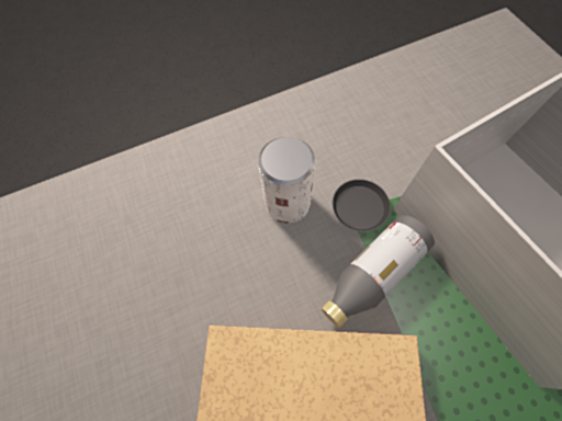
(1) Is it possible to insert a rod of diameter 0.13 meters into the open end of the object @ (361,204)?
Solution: no
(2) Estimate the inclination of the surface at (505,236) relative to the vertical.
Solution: 0°
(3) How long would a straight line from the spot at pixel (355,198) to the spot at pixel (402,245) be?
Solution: 0.11 meters
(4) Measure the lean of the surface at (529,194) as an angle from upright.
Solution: 90°
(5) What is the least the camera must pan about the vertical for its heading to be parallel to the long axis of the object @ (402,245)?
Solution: 51°
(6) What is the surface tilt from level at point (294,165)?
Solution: 0°
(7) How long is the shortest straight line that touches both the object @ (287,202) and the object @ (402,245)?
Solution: 0.09 meters
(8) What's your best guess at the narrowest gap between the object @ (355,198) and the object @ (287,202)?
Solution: 0.03 meters
